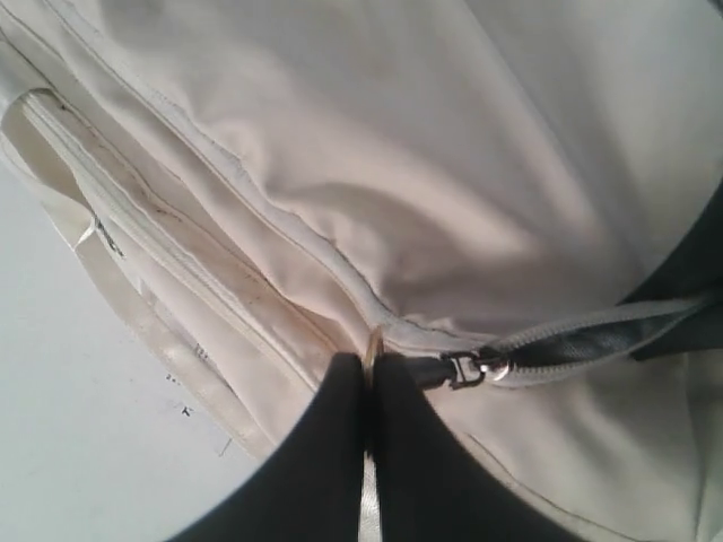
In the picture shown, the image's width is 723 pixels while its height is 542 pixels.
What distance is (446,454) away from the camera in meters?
0.078

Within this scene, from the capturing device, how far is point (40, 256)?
40.4 centimetres

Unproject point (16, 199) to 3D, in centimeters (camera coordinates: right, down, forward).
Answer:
(-25.7, -3.6, 42.1)

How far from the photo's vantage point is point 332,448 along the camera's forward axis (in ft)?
0.262

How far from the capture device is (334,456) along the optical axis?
0.256 feet

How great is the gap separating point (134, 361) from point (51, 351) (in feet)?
0.196

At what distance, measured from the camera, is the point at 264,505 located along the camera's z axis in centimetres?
6.6

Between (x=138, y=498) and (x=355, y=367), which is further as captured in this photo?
(x=138, y=498)

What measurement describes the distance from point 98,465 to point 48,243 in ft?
0.534

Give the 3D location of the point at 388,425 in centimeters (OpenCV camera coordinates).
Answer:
(0.4, 2.8, 8.7)

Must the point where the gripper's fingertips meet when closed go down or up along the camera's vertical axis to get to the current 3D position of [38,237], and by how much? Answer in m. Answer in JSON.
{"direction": "up", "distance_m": 0.039}

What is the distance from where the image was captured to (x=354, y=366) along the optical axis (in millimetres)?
108

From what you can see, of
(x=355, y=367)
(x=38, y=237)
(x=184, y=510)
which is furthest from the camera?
(x=38, y=237)

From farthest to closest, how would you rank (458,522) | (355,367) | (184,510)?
(184,510) > (355,367) > (458,522)

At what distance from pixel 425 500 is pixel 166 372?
33.0 centimetres

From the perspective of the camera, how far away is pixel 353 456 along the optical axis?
0.082 m

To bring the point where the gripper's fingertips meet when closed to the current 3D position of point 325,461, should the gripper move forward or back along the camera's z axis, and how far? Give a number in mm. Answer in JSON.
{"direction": "back", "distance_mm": 43}

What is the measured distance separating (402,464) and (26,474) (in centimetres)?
36.8

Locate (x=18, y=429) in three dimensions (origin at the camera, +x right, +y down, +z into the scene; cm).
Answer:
(-22.0, 11.8, 36.3)

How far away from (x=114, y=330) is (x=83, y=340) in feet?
0.070

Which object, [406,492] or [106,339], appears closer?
[406,492]

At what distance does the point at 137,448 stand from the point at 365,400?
30.5 centimetres

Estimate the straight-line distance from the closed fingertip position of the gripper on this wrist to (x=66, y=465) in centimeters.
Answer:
31.5

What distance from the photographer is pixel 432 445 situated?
0.081 m

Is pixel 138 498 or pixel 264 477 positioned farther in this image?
pixel 138 498

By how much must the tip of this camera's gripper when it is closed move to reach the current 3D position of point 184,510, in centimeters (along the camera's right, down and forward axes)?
(-10.6, 12.6, 21.6)

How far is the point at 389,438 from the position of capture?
0.276 feet
